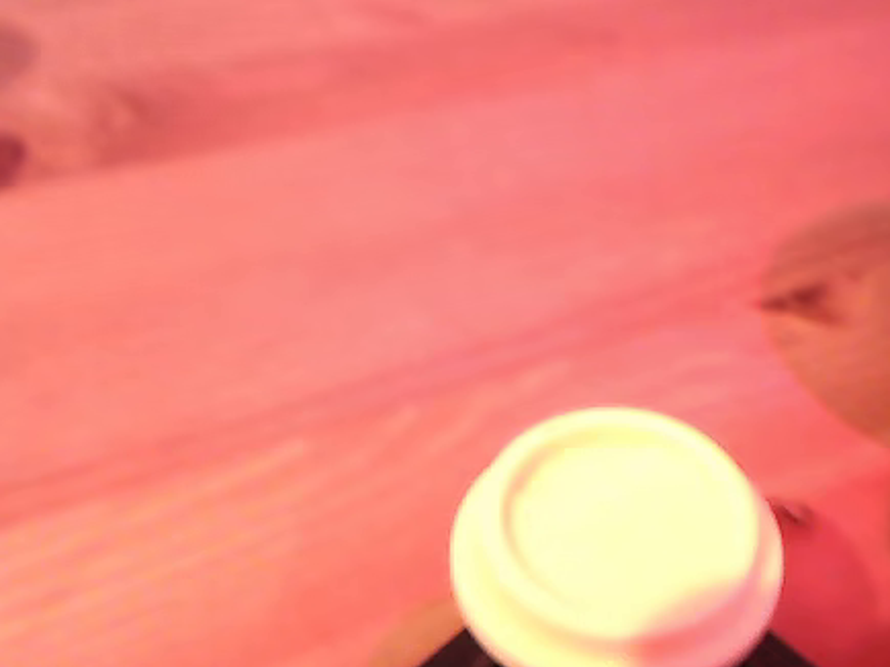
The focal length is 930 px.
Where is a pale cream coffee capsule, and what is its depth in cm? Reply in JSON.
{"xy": [616, 561], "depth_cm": 9.5}
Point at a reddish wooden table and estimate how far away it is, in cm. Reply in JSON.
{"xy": [217, 334], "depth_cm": 17.8}
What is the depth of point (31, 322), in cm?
17.8
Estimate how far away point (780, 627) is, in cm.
14.4
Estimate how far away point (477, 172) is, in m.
0.218
